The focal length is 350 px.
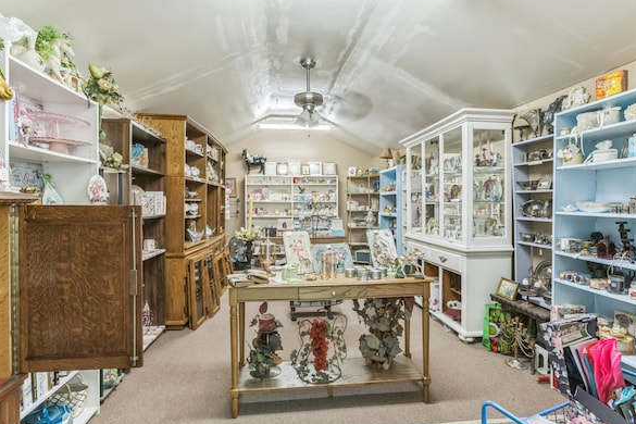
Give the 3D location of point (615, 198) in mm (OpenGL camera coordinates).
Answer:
(2103, 95, -2390)

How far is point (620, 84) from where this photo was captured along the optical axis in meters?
2.18

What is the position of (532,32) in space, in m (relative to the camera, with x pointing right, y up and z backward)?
(1.49, 1.25, -2.38)

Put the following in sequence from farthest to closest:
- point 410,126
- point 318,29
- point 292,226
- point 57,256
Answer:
point 292,226 → point 410,126 → point 318,29 → point 57,256

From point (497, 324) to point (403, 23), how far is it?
2748 millimetres

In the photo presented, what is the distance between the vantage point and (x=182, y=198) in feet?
12.3

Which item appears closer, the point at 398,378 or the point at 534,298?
the point at 398,378

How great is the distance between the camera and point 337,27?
10.2 feet

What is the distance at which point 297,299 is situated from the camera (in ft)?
7.31

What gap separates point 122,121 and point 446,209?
10.6 feet

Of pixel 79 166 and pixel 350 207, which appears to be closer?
pixel 79 166

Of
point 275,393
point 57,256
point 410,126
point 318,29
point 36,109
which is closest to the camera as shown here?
point 57,256

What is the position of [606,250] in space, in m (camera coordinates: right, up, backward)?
(1.97, -0.26, -2.32)

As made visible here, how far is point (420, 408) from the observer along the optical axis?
7.37 ft

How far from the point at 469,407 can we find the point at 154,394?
7.11ft

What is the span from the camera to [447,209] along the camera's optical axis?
12.3ft

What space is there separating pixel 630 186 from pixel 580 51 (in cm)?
99

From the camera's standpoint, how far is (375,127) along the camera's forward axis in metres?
5.61

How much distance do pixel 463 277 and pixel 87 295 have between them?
119 inches

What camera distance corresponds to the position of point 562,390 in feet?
4.18

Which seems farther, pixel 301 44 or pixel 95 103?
pixel 301 44

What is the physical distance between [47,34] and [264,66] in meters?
2.47

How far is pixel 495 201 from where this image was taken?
337 cm
